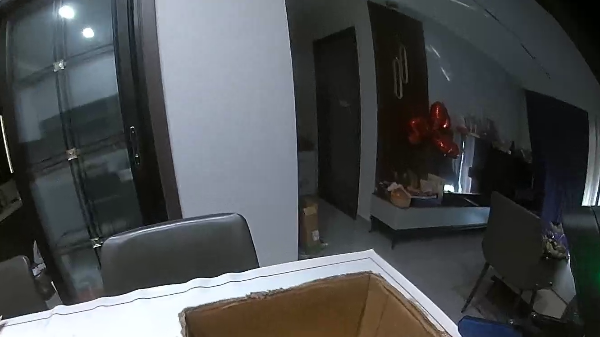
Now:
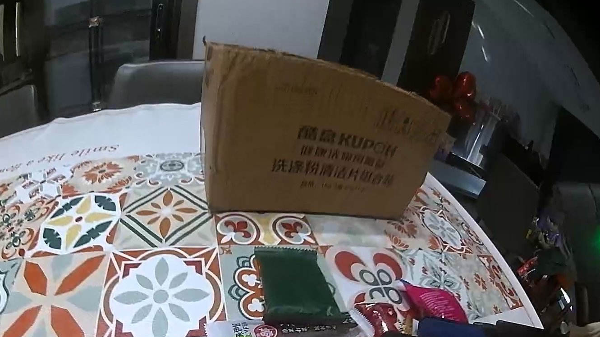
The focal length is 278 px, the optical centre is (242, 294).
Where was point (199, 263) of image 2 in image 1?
out of view
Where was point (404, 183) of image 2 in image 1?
out of view
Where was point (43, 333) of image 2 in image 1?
out of view
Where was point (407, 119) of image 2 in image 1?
out of view
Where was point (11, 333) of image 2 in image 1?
out of view
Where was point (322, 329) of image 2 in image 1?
out of view
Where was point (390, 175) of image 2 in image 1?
out of view
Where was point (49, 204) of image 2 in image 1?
out of view
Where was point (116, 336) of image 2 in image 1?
out of view
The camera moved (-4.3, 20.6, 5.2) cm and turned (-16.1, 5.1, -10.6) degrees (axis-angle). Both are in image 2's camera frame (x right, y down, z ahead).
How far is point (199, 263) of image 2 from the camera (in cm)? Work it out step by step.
Same point in image 1: out of view, so can't triangulate
Depth by eye: about 21.4 cm
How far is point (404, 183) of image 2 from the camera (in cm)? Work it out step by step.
Same point in image 1: out of view, so can't triangulate
Depth by eye: about 24.5 cm
